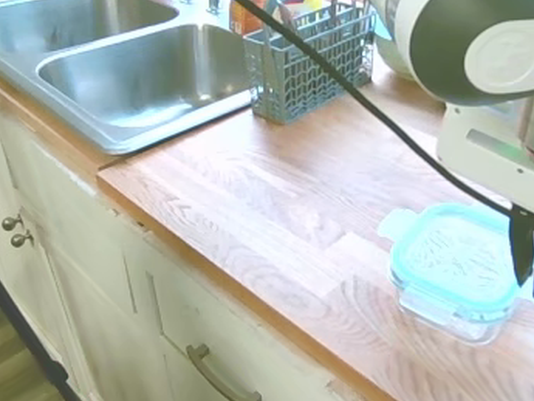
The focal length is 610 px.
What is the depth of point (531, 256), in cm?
51.4
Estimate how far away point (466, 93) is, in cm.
33.7
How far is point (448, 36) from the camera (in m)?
0.316
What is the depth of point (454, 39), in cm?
31.5
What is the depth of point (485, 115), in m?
0.463
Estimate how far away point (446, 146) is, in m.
0.507
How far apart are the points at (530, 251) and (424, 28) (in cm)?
26.6
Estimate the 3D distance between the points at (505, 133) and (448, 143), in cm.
5.8
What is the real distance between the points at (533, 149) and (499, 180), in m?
0.058
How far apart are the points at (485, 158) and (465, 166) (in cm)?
2.4
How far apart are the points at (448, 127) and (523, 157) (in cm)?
6.6
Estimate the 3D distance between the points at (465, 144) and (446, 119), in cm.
2.5
